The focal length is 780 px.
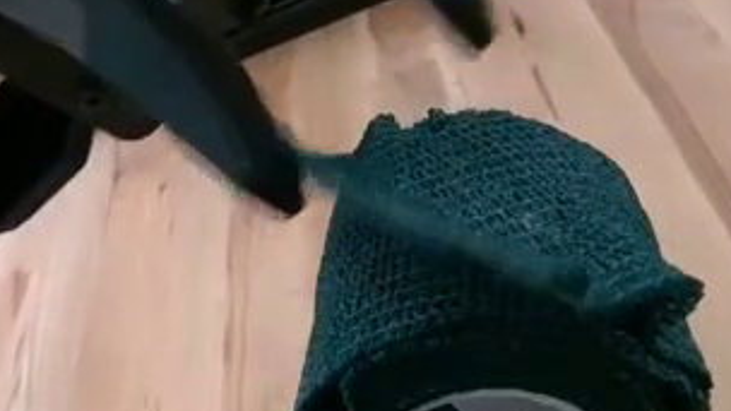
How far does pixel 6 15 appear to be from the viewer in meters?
0.13

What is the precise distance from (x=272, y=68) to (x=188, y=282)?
0.649ft

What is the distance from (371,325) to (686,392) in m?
0.04

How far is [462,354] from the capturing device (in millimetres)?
97

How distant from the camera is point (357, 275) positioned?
0.11m

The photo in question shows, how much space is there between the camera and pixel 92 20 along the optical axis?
0.416 ft

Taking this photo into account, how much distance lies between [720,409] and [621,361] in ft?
0.67

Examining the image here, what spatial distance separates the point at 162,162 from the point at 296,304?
0.640 ft

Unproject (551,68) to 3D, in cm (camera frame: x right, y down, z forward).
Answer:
(10.1, -7.4, 44.9)

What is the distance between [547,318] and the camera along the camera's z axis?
0.10 metres

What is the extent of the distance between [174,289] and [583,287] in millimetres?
356

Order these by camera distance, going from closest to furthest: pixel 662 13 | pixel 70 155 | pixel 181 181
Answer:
pixel 70 155 → pixel 662 13 → pixel 181 181

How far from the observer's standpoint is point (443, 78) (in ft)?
1.58

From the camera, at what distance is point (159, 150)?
0.54m

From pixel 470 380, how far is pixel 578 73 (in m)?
0.36

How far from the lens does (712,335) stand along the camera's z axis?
29.6 cm

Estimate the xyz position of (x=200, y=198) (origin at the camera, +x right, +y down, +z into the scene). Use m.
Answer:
(-0.103, -0.004, 0.482)

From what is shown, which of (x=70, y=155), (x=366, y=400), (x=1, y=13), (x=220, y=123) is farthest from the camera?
(x=70, y=155)

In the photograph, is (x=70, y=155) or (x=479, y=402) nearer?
(x=479, y=402)

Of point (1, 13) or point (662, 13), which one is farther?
point (662, 13)

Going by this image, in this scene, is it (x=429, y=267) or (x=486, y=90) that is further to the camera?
(x=486, y=90)

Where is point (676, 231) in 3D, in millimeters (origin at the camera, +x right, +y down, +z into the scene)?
(130, 12, 338)

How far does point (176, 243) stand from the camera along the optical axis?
45.7 cm
